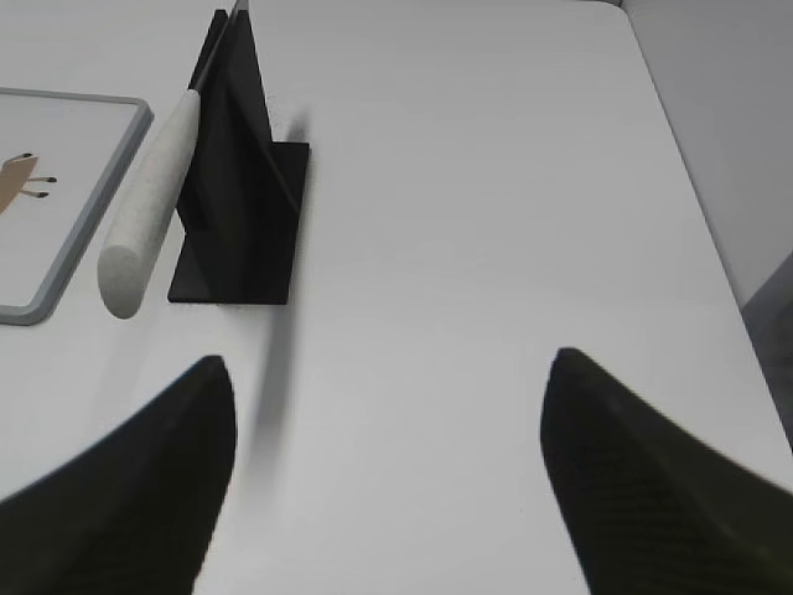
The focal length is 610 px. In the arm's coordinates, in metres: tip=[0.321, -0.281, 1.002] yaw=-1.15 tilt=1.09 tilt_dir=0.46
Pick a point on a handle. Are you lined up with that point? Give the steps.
Handle: at (149, 205)
Spot straight below the gripper: below the picture
Gap right in the picture ≈ -0.107 m
Gap up in the picture ≈ 0.133 m
Picture right, in the arm's axes = (cos(yaw), sin(yaw)) = (cos(-1.15), sin(-1.15)) = (0.408, -0.913)
Picture up, in the arm's axes = (-sin(yaw), cos(yaw)) = (0.913, 0.408)
Move = gap right × picture right + gap up × picture up = -0.107 × (0.408, -0.913) + 0.133 × (0.913, 0.408) = (0.078, 0.152) m
New position = tip + move = (0.321, -0.281) + (0.078, 0.152) = (0.399, -0.129) m
Distance to move = √(0.078² + 0.152²) = 0.171 m
Lined up (within 0.02 m)? 0.171 ≥ 0.02, so no
